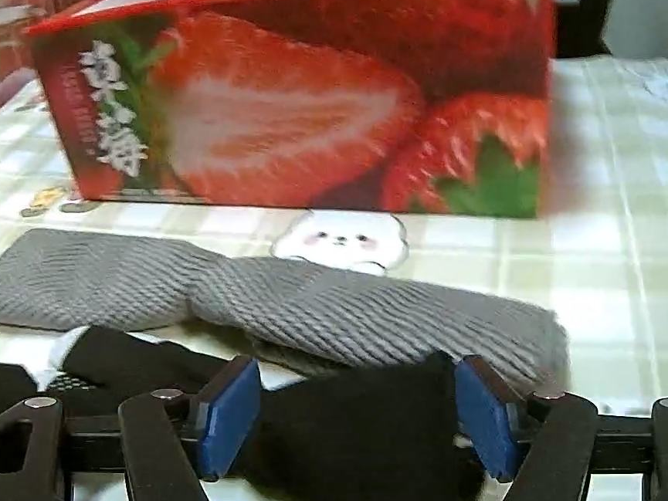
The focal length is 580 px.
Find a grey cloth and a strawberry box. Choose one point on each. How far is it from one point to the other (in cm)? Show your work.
Grey cloth: pixel (308, 317), depth ≈ 21.3 cm
Strawberry box: pixel (360, 69), depth ≈ 26.7 cm
Difference across the image ≈ 11.0 cm
Depth difference = 26.7 − 21.3 = 5.4 cm
Total distance = √(difference across the image² + depth difference²) = √(11.0² + 5.4²) = 12.3 cm
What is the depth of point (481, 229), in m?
0.29
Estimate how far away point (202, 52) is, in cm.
28.2
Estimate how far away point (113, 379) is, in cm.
18.9
